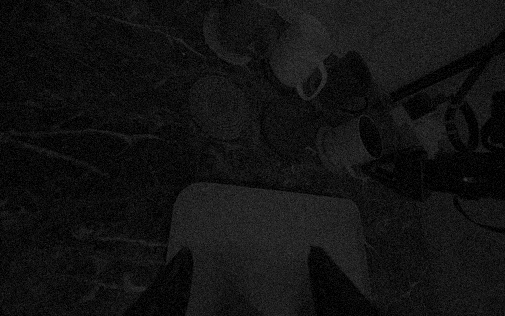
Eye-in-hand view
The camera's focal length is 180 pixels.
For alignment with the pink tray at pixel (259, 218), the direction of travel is right.
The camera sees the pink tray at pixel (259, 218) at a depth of 277 mm.
